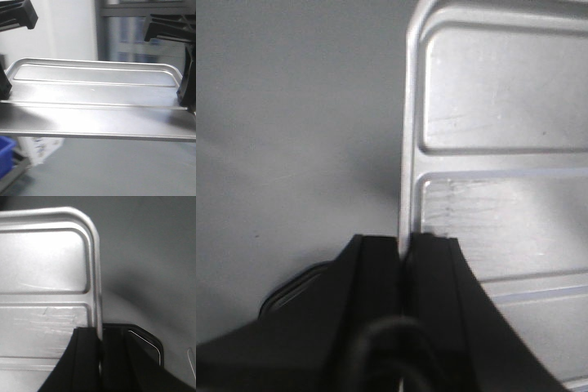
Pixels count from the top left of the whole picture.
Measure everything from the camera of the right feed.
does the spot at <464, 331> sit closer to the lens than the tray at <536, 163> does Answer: Yes
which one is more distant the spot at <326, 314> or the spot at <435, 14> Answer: spot at <435, 14>
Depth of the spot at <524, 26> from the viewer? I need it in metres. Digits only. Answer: 0.132
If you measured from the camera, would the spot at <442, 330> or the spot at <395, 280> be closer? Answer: spot at <442, 330>
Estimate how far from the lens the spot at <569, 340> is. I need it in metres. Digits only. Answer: 0.175
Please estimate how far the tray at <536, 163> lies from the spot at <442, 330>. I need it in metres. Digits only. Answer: 0.093
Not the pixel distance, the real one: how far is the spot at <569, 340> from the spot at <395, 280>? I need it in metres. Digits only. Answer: 0.116
